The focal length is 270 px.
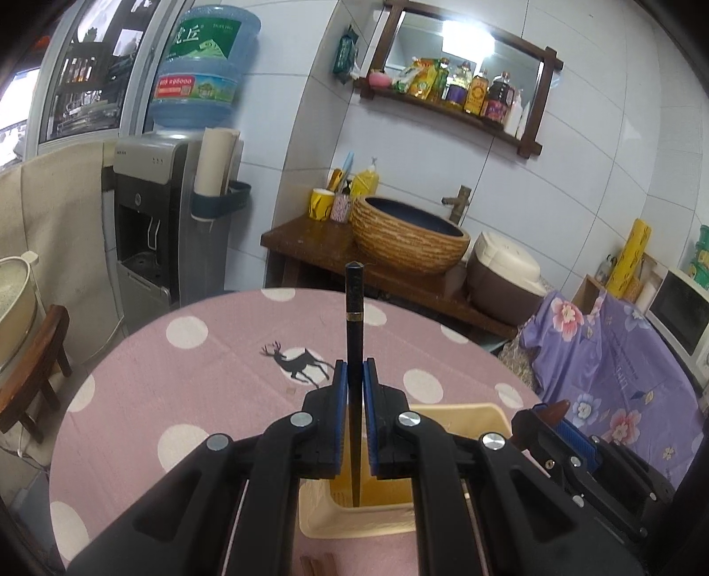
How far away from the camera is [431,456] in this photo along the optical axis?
0.203ft

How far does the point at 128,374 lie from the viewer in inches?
9.96

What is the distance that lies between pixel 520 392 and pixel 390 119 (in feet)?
3.39

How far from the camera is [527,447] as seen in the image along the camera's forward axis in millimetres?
108

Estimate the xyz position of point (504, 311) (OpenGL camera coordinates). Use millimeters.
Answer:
(403, -37, -659)

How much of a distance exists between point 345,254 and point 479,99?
30.42 inches

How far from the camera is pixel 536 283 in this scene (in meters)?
0.60

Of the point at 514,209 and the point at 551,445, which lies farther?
the point at 514,209

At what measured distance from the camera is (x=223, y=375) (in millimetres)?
319

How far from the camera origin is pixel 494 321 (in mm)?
687

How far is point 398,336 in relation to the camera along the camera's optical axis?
19.95 inches

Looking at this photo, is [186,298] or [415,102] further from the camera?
[415,102]

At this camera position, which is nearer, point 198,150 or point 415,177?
point 198,150

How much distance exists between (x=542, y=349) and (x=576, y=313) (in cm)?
17.2

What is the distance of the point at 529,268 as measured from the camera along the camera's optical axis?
1.927 feet

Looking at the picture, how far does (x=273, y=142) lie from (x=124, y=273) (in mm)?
648

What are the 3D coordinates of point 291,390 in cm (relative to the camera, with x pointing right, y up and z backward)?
(-8.4, -12.1, -33.7)

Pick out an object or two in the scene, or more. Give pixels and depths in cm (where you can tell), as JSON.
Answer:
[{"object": "water dispenser", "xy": [150, 231]}, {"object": "black chopstick", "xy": [354, 310], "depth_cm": 10.2}, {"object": "round bench", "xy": [186, 390], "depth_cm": 27.7}, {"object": "cream utensil basket", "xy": [465, 414], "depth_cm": 18.5}]
